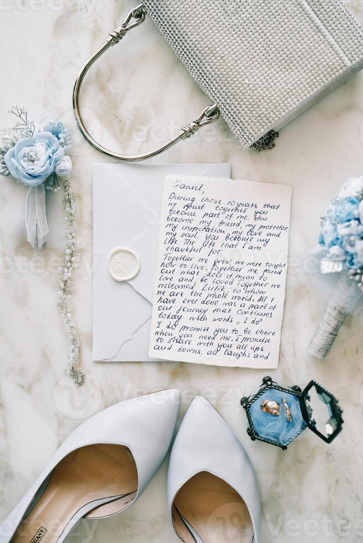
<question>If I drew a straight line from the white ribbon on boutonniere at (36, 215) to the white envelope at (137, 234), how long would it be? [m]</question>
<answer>0.092 m</answer>
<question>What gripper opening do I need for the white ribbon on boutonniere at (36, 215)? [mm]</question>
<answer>19 mm</answer>
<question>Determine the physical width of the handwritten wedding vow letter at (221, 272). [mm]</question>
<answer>115 mm</answer>
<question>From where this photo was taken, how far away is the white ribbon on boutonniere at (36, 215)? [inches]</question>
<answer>20.0 in</answer>
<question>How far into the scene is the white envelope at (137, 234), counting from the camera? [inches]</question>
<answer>20.3 in</answer>
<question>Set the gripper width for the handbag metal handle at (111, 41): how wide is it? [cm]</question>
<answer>12.0 cm</answer>
